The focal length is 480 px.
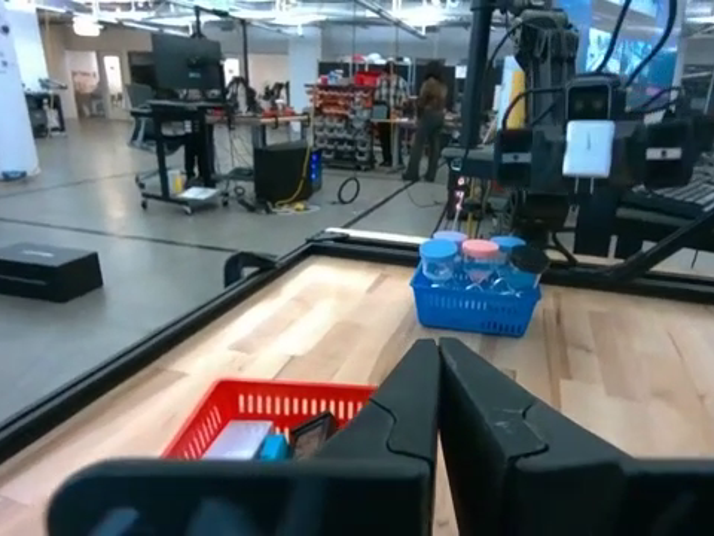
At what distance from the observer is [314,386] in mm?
369

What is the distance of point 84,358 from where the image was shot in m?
2.109

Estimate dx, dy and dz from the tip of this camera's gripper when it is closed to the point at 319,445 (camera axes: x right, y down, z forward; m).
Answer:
(-0.044, 0.100, 0.218)

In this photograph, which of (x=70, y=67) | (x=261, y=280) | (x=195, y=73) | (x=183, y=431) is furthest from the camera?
(x=70, y=67)

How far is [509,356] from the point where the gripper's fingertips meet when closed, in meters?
0.444

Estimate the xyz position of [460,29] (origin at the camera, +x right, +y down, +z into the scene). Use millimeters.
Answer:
(1056, -2425, 4823)

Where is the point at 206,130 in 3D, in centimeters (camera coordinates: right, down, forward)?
(-133.7, -122.8, 441.6)

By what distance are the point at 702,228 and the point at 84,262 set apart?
2898 millimetres

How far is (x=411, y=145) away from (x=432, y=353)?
5.167 metres

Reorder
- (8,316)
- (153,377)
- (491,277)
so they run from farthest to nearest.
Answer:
(8,316), (491,277), (153,377)

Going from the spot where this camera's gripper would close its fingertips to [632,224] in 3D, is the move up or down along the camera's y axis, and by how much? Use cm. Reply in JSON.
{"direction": "up", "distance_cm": 10.9}

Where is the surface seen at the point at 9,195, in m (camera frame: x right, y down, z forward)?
(-3.240, -0.674, 4.739)

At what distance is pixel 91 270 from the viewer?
9.181 ft

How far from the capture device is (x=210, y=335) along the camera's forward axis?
563 mm

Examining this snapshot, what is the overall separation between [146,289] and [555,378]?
2.727 metres

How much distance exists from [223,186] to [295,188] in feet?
2.325

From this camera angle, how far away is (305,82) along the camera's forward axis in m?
5.174

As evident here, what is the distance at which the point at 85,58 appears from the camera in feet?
17.794

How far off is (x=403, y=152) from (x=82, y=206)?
3.121 meters

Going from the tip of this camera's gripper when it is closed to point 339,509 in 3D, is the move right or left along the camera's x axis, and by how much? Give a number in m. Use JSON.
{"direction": "left", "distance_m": 0.020}

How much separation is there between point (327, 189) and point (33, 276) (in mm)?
2951

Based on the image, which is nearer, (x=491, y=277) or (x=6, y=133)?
(x=491, y=277)

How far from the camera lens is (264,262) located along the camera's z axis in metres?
0.723

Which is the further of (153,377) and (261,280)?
(261,280)

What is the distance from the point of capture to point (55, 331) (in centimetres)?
233.2

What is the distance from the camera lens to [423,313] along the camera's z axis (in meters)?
0.578

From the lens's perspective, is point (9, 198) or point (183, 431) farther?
point (9, 198)
